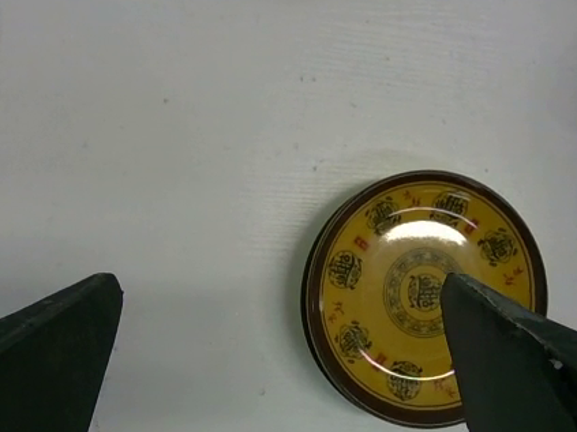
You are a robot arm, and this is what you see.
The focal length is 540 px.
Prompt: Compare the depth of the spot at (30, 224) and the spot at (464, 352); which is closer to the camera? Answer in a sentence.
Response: Checking the spot at (30, 224) against the spot at (464, 352), the one with less depth is the spot at (464, 352).

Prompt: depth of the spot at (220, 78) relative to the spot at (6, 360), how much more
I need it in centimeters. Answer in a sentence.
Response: The spot at (220, 78) is more remote from the camera than the spot at (6, 360) by 23.5 cm.

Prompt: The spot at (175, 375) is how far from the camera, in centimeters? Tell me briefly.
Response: The spot at (175, 375) is at a depth of 31.3 cm.

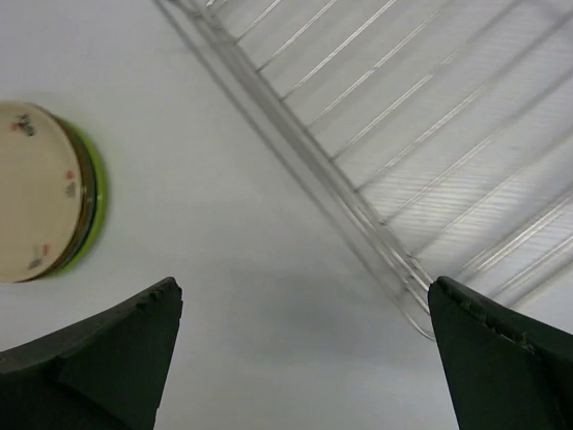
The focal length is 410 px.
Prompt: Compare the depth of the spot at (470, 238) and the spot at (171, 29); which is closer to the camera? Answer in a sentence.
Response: Checking the spot at (470, 238) against the spot at (171, 29), the one with less depth is the spot at (470, 238).

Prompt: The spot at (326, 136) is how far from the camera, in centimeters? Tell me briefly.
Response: The spot at (326, 136) is at a depth of 31.6 cm.

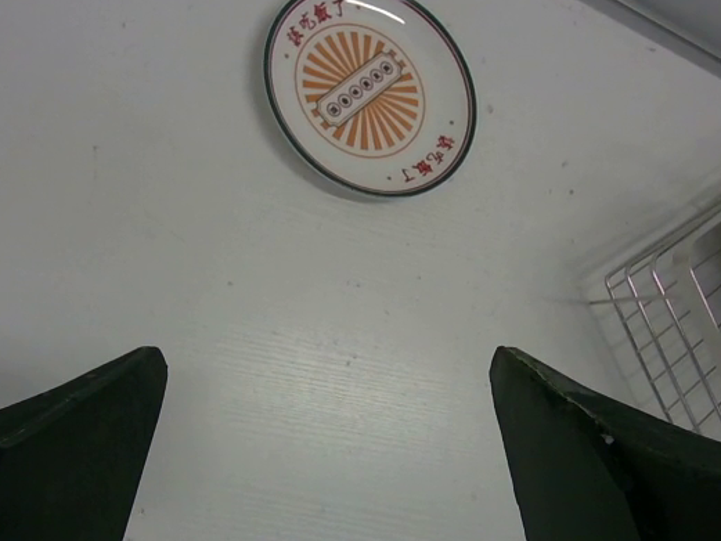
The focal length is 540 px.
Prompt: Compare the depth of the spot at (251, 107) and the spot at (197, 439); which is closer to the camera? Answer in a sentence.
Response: Checking the spot at (251, 107) against the spot at (197, 439), the one with less depth is the spot at (197, 439).

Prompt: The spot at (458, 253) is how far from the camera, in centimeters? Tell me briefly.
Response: The spot at (458, 253) is at a depth of 43.4 cm.

